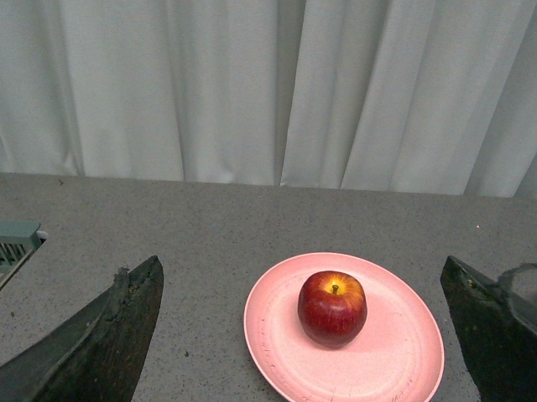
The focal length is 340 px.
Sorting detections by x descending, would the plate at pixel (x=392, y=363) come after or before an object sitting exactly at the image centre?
before
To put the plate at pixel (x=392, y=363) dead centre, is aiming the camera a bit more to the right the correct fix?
yes
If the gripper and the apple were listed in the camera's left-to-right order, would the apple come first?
no
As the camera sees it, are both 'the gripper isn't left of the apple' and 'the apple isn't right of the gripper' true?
no
